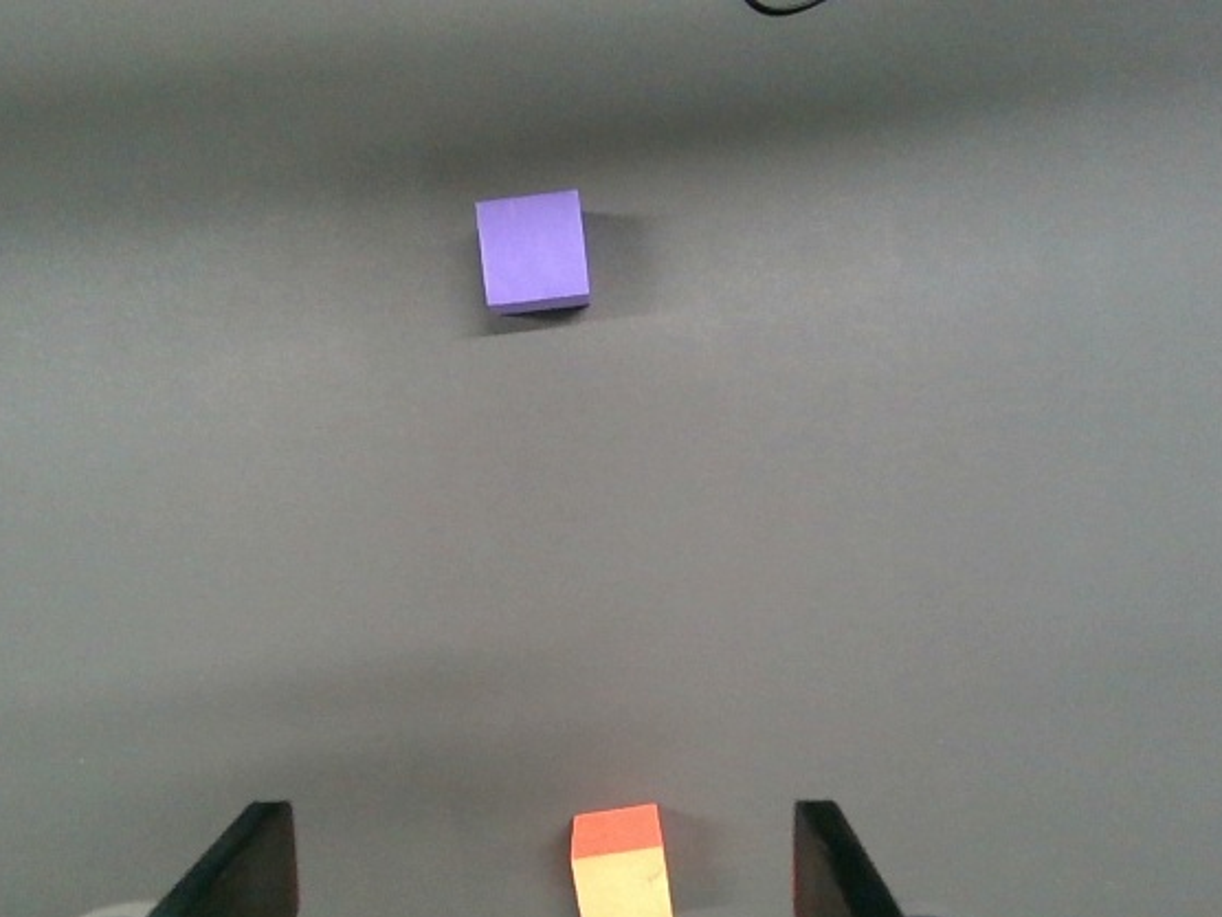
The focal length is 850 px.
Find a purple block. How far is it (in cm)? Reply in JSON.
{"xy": [530, 236], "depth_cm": 50.3}
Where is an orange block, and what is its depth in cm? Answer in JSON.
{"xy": [618, 852], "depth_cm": 55.6}
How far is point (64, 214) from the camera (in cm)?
55.6
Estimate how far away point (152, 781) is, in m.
0.618
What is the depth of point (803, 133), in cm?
53.9
